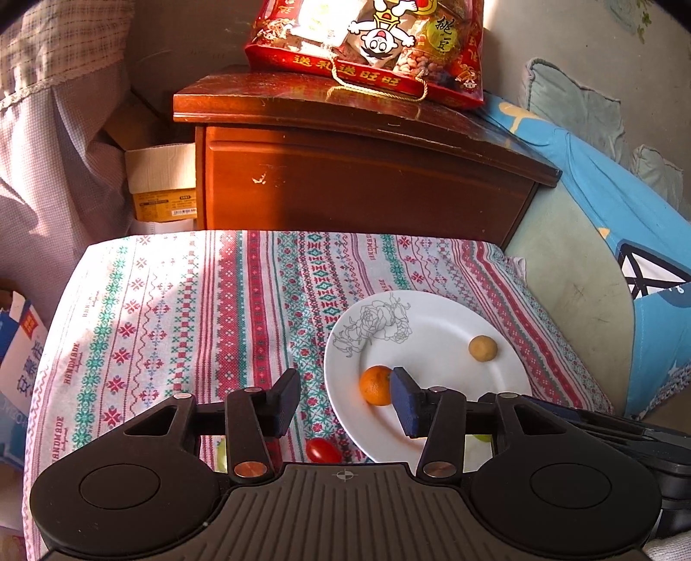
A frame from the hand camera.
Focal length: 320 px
For the surface at 347,315 versus the surface at 320,483, the deeper object is the surface at 347,315.
For the surface at 519,248 versus the surface at 550,179, the deeper object is the surface at 519,248.
For the surface at 437,179 versus the surface at 229,149, the deeper object is the surface at 437,179.
Measured point to point, the surface at 519,248 and the surface at 320,483 are 502 millimeters apart.
The range from the camera to the surface at 568,232 is 361 millimeters.
